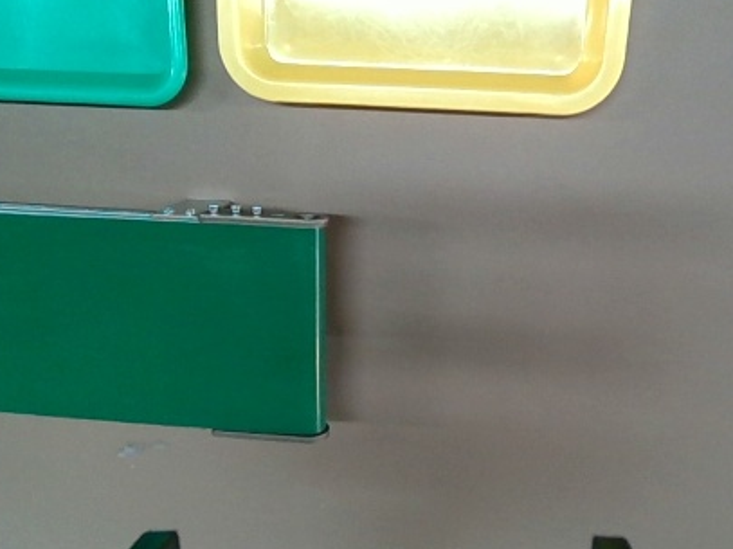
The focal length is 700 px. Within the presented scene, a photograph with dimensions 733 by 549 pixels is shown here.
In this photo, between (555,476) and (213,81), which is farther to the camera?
(555,476)

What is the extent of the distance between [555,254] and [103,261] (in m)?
0.313

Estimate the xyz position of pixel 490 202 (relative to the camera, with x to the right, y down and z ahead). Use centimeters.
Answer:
(9.0, -5.2, 50.0)

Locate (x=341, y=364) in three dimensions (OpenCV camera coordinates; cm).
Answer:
(-1.9, 7.1, 55.3)

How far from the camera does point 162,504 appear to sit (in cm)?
61.9

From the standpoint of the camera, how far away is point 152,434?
60.1 cm

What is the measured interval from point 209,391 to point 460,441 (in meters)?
0.200

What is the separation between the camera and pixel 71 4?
1.682ft

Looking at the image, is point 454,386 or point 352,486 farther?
point 352,486

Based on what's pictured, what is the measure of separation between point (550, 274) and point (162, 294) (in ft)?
0.895

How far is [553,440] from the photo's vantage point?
54.0 centimetres

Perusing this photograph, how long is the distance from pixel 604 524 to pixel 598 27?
0.387 m

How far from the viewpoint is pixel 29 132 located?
0.545m

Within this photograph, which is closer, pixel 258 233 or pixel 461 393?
pixel 258 233

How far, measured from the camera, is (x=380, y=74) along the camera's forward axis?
1.585 feet

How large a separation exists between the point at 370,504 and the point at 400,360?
135 millimetres

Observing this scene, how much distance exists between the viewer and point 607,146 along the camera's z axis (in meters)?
0.475

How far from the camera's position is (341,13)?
19.01 inches

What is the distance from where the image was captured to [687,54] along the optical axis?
1.479 feet

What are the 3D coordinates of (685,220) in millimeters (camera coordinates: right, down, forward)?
(228, -39, 479)

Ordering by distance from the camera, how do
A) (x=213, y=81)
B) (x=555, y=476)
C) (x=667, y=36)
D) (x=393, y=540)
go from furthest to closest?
(x=393, y=540), (x=555, y=476), (x=213, y=81), (x=667, y=36)

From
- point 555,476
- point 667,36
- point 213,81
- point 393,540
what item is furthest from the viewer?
point 393,540

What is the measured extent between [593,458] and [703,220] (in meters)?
0.205
